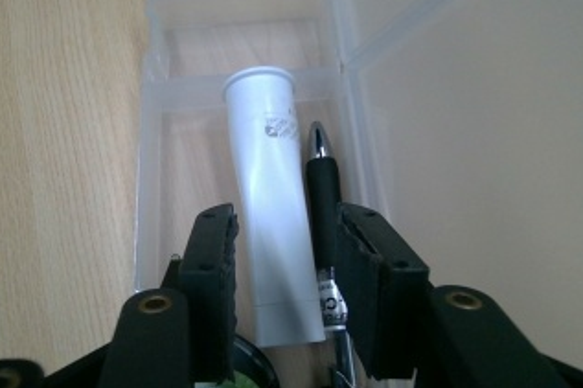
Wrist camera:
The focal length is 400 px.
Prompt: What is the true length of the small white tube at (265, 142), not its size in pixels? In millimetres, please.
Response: Around 88 millimetres

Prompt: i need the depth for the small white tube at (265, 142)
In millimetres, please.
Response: Around 127 millimetres

